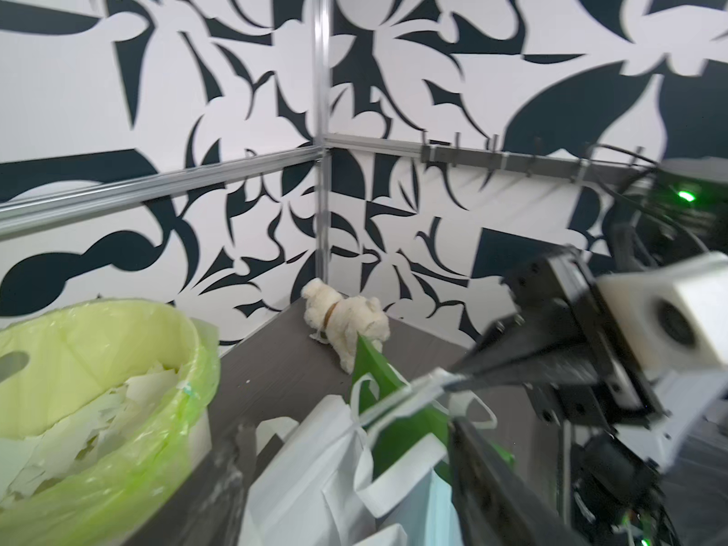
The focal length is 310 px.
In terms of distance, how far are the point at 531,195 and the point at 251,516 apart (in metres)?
0.718

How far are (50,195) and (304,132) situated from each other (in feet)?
1.871

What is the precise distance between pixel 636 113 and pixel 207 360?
2.549 ft

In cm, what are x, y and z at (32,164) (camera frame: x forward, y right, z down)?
(38.3, -45.1, -13.7)

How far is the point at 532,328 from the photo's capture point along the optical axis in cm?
18.6

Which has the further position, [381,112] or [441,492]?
[381,112]

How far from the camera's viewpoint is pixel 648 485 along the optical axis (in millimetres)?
438

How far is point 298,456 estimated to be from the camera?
30.3cm

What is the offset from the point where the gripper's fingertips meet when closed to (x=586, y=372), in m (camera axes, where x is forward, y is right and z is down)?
(0.081, 0.128, 0.004)

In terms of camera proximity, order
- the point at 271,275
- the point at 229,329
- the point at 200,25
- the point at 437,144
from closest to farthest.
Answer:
the point at 200,25 < the point at 437,144 < the point at 229,329 < the point at 271,275

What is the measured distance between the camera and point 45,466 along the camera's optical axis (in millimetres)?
324

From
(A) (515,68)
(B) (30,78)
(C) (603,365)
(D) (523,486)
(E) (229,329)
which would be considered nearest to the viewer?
(D) (523,486)

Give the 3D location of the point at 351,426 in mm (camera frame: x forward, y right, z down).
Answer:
(350, -15, 161)

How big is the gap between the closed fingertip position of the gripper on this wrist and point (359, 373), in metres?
0.382

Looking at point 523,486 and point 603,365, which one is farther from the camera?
point 603,365

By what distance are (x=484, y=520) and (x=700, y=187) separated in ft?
0.713

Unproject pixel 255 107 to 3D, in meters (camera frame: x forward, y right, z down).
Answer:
(0.666, -0.247, -0.351)

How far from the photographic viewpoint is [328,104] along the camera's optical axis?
0.838 meters

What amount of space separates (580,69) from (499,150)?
17.7cm

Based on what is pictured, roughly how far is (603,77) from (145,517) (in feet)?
2.847

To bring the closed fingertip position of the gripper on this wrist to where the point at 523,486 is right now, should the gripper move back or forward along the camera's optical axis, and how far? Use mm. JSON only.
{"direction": "back", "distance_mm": 25}

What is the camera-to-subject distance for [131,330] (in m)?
0.408

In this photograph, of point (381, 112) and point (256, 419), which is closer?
point (256, 419)

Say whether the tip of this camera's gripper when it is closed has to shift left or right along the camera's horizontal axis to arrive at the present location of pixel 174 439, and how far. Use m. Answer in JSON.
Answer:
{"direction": "left", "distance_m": 0.170}

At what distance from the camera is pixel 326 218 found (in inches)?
38.82

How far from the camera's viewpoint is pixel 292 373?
0.711 m

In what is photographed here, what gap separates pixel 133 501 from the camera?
10.00 inches
